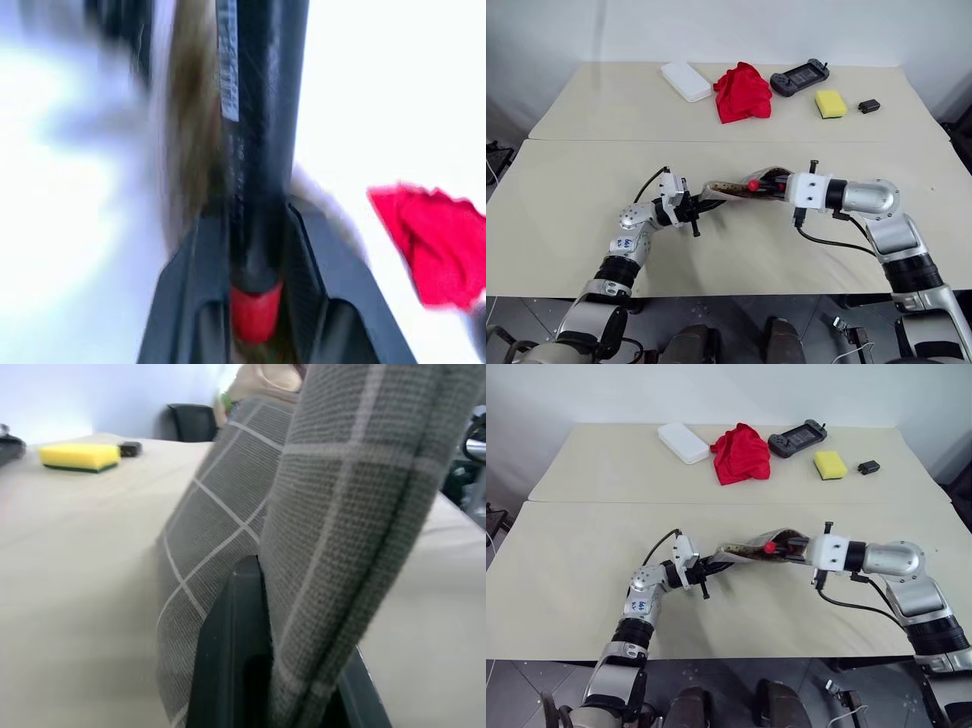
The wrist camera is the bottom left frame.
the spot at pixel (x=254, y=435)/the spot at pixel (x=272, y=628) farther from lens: the spot at pixel (x=254, y=435)
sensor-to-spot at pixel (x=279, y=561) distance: 6.2 centimeters
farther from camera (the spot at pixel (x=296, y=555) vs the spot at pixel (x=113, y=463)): the spot at pixel (x=113, y=463)
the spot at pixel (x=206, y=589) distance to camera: 10.3 centimeters
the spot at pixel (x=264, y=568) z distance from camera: 7.1 centimeters
